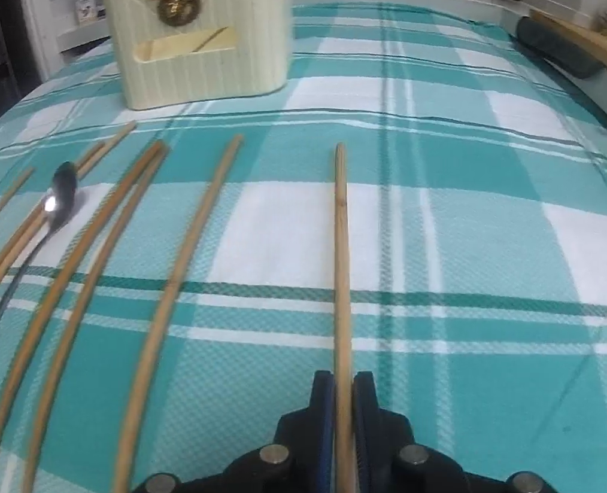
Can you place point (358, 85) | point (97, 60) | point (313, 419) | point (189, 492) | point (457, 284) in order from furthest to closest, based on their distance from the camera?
point (97, 60)
point (358, 85)
point (457, 284)
point (313, 419)
point (189, 492)

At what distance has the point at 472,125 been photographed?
0.257 m

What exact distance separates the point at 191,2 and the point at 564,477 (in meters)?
0.366

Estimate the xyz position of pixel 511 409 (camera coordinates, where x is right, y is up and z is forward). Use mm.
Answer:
(75, -59, 109)

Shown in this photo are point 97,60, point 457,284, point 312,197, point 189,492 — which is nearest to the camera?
point 189,492

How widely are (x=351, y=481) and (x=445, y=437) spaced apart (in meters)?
0.036

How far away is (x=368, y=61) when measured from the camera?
0.365m

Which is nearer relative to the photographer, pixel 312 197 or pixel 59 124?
pixel 312 197

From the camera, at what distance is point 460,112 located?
10.75 inches

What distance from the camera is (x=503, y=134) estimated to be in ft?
0.812

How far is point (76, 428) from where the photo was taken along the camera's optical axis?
0.112 meters

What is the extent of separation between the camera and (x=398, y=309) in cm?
14.5

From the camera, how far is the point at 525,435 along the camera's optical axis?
0.332 ft

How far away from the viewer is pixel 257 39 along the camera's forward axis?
0.268 m

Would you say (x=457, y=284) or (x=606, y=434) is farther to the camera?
(x=457, y=284)

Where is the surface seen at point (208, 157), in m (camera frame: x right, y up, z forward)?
(-0.064, 0.060, 0.235)

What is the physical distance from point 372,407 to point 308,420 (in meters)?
0.018

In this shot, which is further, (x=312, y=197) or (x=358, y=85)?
(x=358, y=85)

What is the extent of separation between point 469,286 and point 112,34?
342 millimetres

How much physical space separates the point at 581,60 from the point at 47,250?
0.545m

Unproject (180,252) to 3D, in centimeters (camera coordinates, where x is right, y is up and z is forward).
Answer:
(-6.0, -0.2, 17.3)

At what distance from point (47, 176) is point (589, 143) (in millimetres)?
472

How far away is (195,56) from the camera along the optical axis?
0.276 meters
